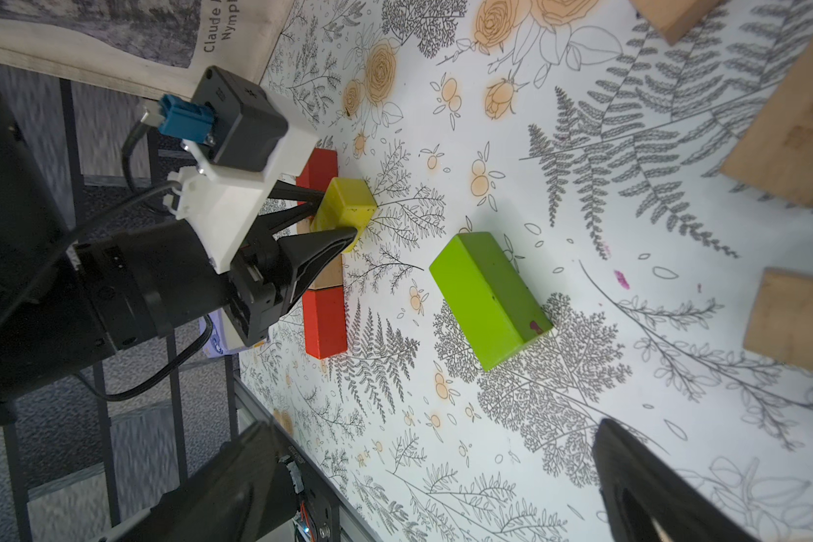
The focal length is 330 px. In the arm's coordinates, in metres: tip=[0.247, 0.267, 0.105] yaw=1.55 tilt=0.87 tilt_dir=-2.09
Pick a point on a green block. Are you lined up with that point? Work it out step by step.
Green block: at (488, 299)
Where the gripper would land, going straight down: (574, 348)
Error right in the picture ≈ -0.029 m
Error up in the picture ≈ 0.022 m
Picture right, in the arm's axes = (cos(yaw), sin(yaw)) = (cos(1.55), sin(1.55)) = (0.021, 1.000)
Picture up, in the arm's axes = (-sin(yaw), cos(yaw)) = (-1.000, 0.021)
Move = error right * picture right + error up * picture up = -0.029 * (0.021, 1.000) + 0.022 * (-1.000, 0.021) = (-0.023, -0.029) m
New position = tip + move = (0.247, 0.267) + (-0.023, -0.029) = (0.224, 0.238) m
Length of the move = sqrt((-0.023)^2 + (-0.029)^2) = 0.037 m
Lined up (within 0.02 m)? 0.037 >= 0.02, so no
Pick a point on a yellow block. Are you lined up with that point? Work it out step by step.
Yellow block: at (346, 202)
Where the gripper would land, going straight down: (574, 348)
Error right in the picture ≈ -0.169 m
Error up in the picture ≈ 0.071 m
Picture right, in the arm's axes = (cos(yaw), sin(yaw)) = (cos(1.55), sin(1.55)) = (0.021, 1.000)
Picture up, in the arm's axes = (-sin(yaw), cos(yaw)) = (-1.000, 0.021)
Move = error right * picture right + error up * picture up = -0.169 * (0.021, 1.000) + 0.071 * (-1.000, 0.021) = (-0.075, -0.168) m
New position = tip + move = (0.247, 0.267) + (-0.075, -0.168) = (0.172, 0.099) m
Length of the move = sqrt((-0.075)^2 + (-0.168)^2) = 0.184 m
Lined up (within 0.02 m)? 0.184 >= 0.02, so no
